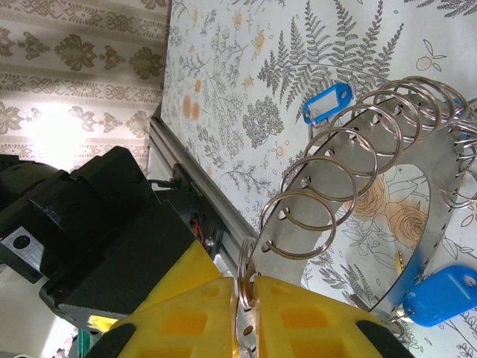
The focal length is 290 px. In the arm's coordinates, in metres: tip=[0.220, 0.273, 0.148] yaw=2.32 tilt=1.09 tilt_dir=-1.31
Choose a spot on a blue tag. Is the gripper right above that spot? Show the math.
Blue tag: at (446, 294)
Where the gripper would land: (450, 237)
Gap right in the picture ~ -0.001 m
Gap up in the picture ~ -0.032 m
Picture right, in the arm's axes = (cos(yaw), sin(yaw)) = (cos(2.32), sin(2.32)) = (-0.681, 0.732)
Picture up, in the arm's axes = (-sin(yaw), cos(yaw)) = (-0.732, -0.681)
Move = gap right * picture right + gap up * picture up = -0.001 * (-0.681, 0.732) + (-0.032) * (-0.732, -0.681) = (0.024, 0.021) m
Goal = tip + move = (0.220, 0.273) + (0.024, 0.021) = (0.244, 0.294) m
Distance to move = sqrt(0.024**2 + 0.021**2) = 0.032 m
Lined up (within 0.02 m)? 0.032 >= 0.02, so no
